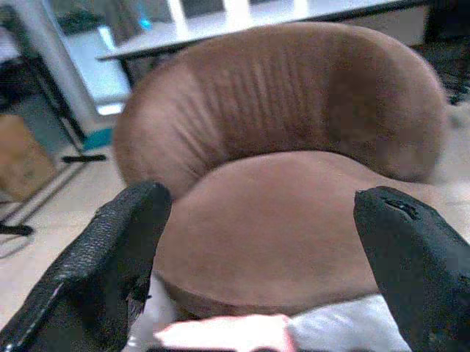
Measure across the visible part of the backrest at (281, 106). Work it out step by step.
Actual size ~ 76.6 cm
Endpoints: (119, 119), (444, 95)
Size in the image = sqrt((444 - 119)**2 + (119 - 95)**2) = 326 px
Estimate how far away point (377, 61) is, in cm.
71.1
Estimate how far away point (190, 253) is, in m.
0.661
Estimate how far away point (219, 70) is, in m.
0.861
